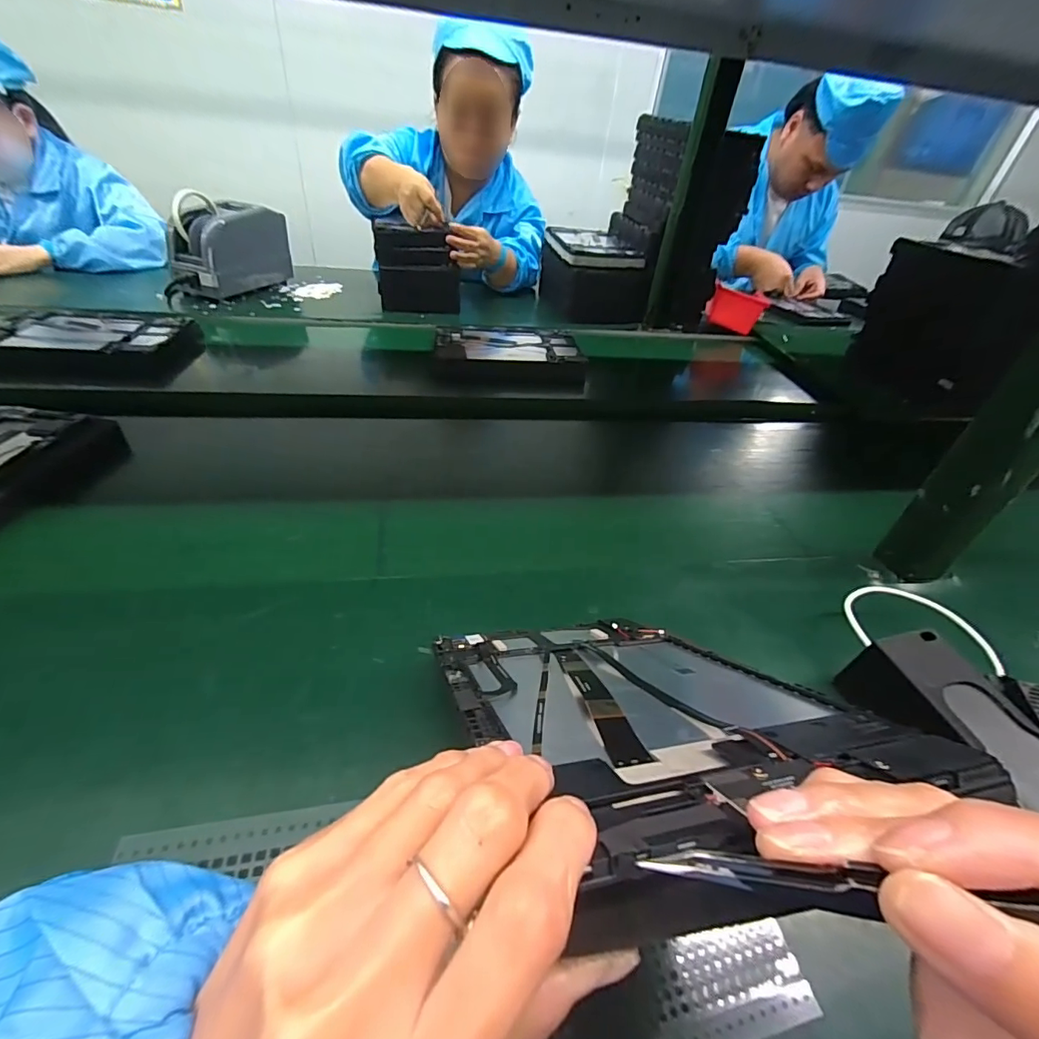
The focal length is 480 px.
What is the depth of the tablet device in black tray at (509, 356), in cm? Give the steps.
Edges: (432, 353), (586, 359)
Actual span ~ 27.1 cm
Apparent span = sqrt((586 - 432)**2 + (359 - 353)**2) = 154 px
Distance from the camera = focal length * actual span / apparent span = 480 * 27.1 / 154 = 84.5 cm
